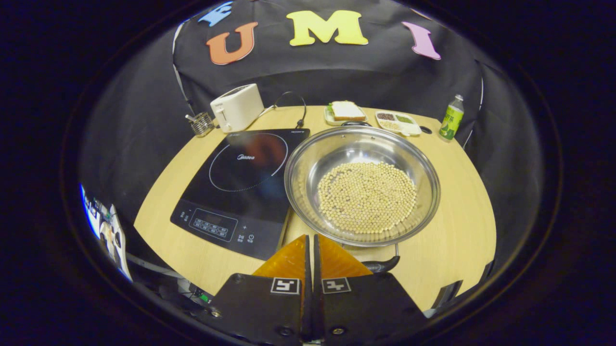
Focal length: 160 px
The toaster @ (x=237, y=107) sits 43.1 centimetres from the camera.
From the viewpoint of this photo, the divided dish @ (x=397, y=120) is 47.4 centimetres away.
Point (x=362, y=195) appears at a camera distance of 27.6 centimetres.
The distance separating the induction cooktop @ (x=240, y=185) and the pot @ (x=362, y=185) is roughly 23.4 centimetres.
